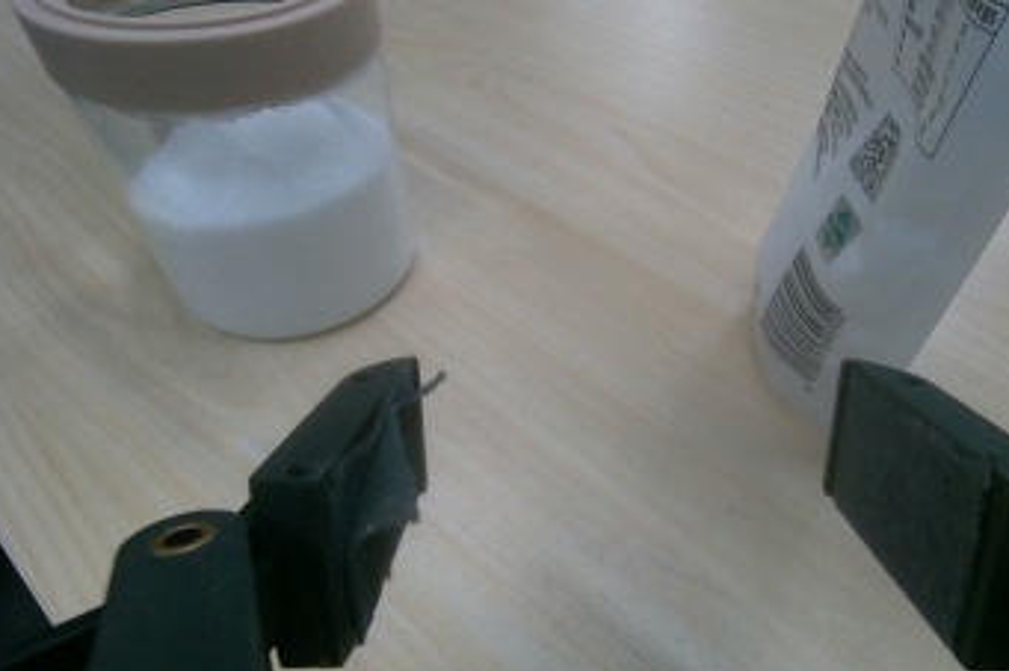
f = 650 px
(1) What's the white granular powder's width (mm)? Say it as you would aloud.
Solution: Seventy-one millimetres
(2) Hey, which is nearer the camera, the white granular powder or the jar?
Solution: The jar
